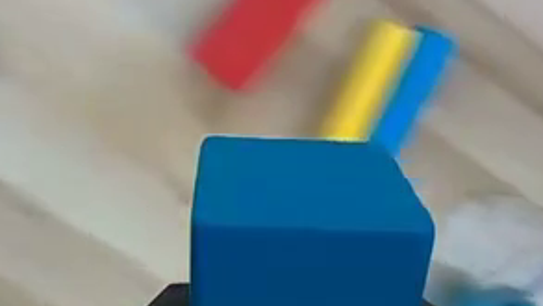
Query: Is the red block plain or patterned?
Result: Plain
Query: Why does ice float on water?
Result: Ice floats because it is less dense than liquid water.
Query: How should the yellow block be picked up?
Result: Grip it across its narrow sides.
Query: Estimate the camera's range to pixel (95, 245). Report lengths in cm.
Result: 29.1
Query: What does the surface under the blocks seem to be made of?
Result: It seems to be made of wood, or something that looks like it.
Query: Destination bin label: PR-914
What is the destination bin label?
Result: The destination bin label is PR-914.
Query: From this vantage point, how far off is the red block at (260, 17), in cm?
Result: 26.9
